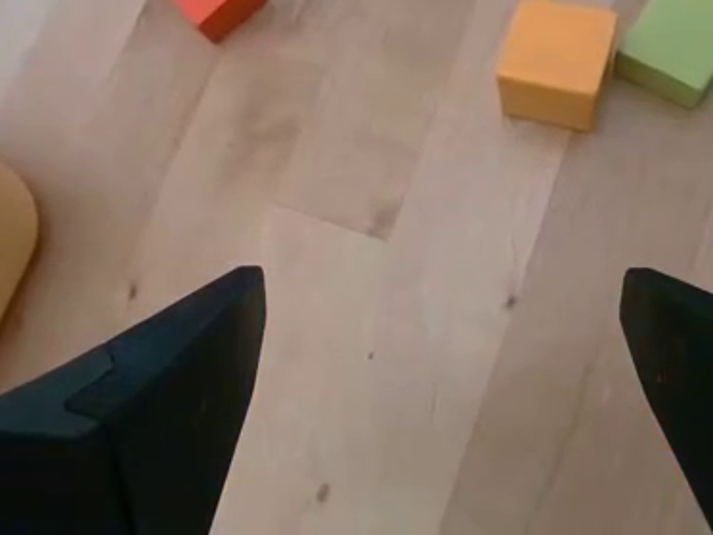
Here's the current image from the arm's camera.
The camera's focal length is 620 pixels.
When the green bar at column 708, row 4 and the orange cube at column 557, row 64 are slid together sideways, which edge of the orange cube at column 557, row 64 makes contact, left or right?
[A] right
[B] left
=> [A]
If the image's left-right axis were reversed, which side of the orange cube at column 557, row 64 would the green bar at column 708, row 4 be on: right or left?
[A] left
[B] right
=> [A]
